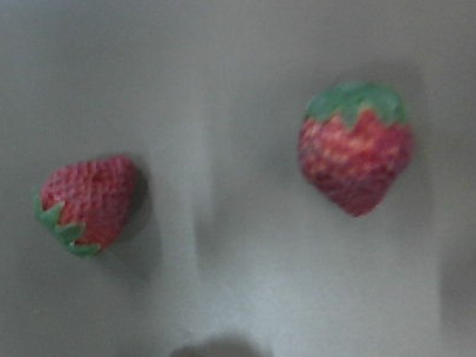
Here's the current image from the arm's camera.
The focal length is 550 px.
Confirm or deny: the strawberry near column 357, row 135 is wider than 5cm.
[A] No [B] Yes

A

